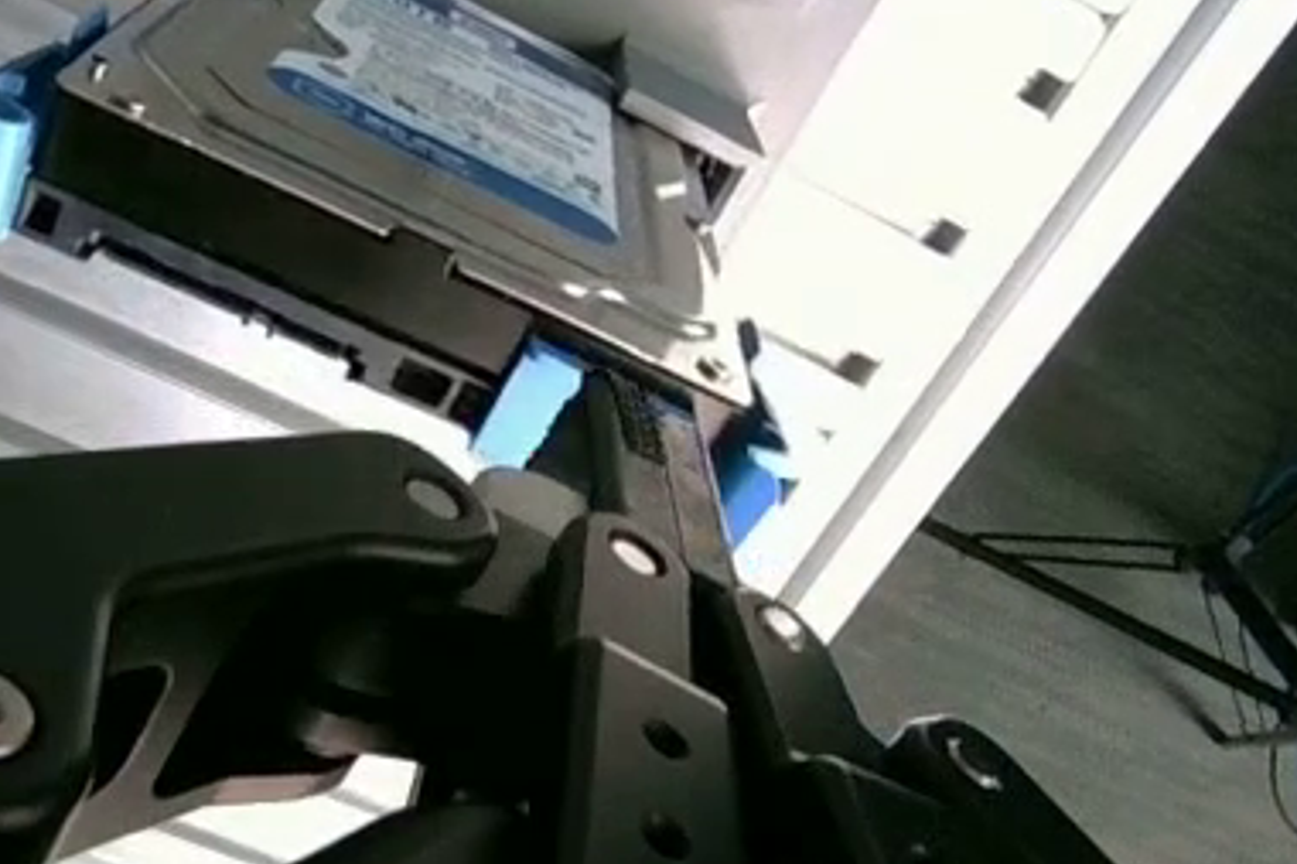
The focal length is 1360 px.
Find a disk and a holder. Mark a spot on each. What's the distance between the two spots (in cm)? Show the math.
Disk: pixel (445, 100), depth ~ 22.7 cm
Holder: pixel (872, 254), depth ~ 33.6 cm
Difference across the image ~ 10.0 cm
Depth difference = 33.6 - 22.7 = 10.9 cm
Straight-line distance = sqrt(difference across the image**2 + depth difference**2) = sqrt(10.0**2 + 10.9**2) = 14.8 cm
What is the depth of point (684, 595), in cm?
12.1
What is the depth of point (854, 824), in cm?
9.3
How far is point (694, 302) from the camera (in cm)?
20.3
